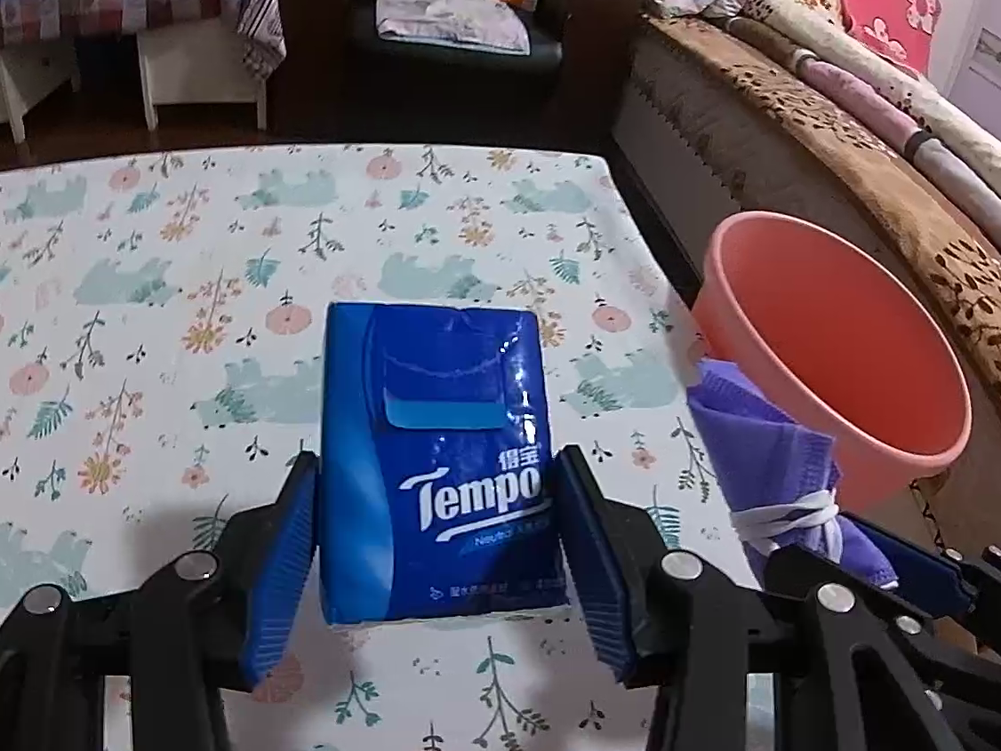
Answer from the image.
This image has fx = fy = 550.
* **the blue tissue pack seen at (435,503) span across (inches):** 1.9
* **farther from viewpoint the purple cloth seen at (771,459) vs the pink bin seen at (820,326):** pink bin
